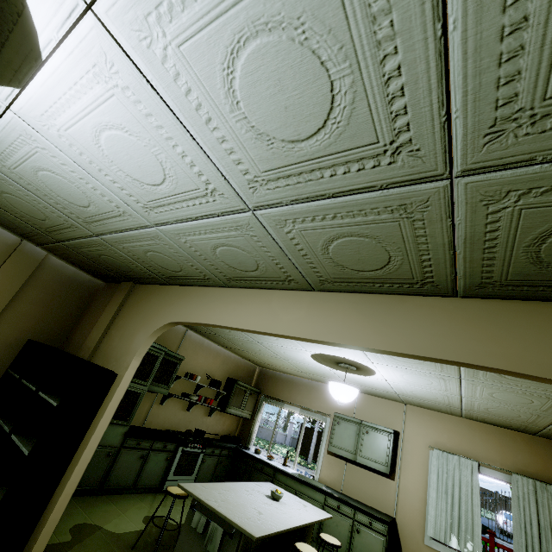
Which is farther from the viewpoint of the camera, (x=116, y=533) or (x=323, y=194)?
(x=116, y=533)

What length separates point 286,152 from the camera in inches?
47.0

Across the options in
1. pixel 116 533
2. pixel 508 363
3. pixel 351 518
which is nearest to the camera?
pixel 508 363

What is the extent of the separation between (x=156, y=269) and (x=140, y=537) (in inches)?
123

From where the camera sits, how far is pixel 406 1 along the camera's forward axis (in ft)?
2.27

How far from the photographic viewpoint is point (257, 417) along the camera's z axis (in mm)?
7219

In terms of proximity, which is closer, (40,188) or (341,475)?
(40,188)

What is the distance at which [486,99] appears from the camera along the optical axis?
816 mm

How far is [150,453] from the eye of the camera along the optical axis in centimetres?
473

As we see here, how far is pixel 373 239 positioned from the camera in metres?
1.52

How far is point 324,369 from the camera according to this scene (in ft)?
17.1

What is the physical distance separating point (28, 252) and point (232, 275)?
10.5ft

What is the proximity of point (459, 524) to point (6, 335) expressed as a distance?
7.36 m

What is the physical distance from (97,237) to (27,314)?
2.10 m

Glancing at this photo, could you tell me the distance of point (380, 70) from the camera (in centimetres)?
83

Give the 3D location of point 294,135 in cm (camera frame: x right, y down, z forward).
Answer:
(7, -56, 111)

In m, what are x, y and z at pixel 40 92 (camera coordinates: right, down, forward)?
(-1.13, -0.88, 1.33)

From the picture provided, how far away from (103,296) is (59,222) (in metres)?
1.79

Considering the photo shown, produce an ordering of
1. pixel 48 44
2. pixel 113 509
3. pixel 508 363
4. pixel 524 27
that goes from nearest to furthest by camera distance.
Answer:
pixel 524 27
pixel 48 44
pixel 508 363
pixel 113 509

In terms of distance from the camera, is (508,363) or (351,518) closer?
(508,363)

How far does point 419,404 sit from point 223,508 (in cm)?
410

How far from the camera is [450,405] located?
4.61 m

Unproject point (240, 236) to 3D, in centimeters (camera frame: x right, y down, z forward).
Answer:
(-25, -27, 193)
